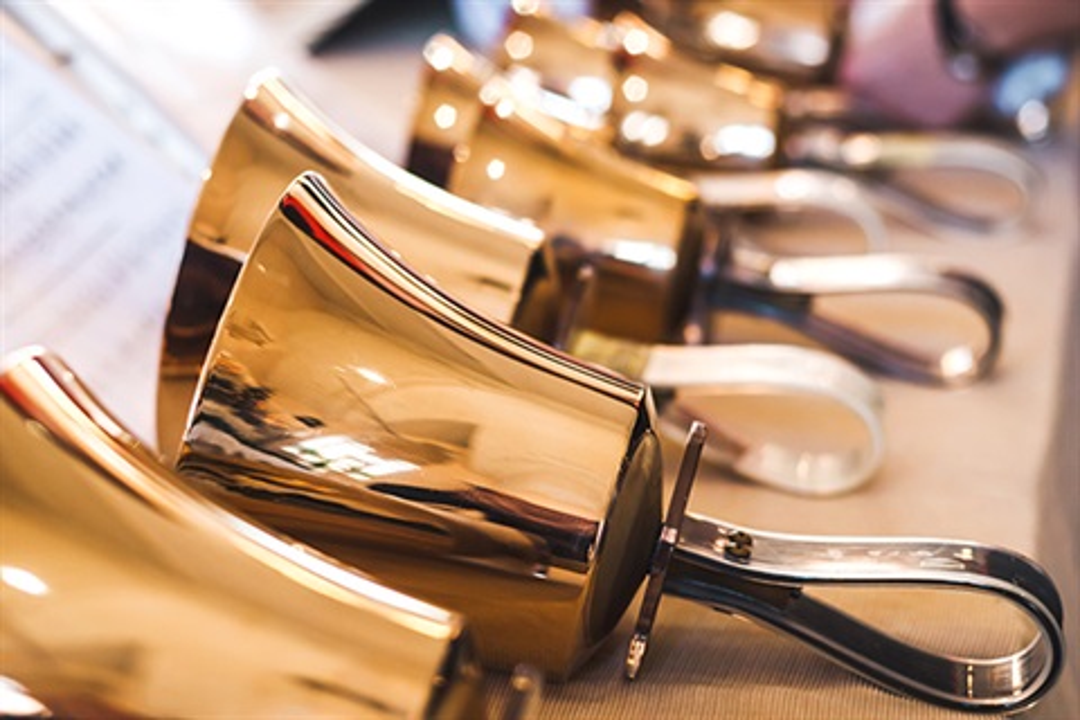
| the bell body at <426, 442> vs the polished brass bell at <496, 289> farther | polished brass bell |
| camera depth of the bell handle at <880, 565> (mm) | 714 |
| point <217, 248> depth value (mm) | 734 |
| depth to point <268, 574> (mm) | 591 |
| point <1040, 451> compared to point <10, 570>, nearer | point <10, 570> |
| estimated 3D distance, the bell handle at <880, 565> to the bell body at <426, 442> (mm) | 156 |
| point <217, 248> distance from the polished brass bell at <496, 289> (mm) | 95 |
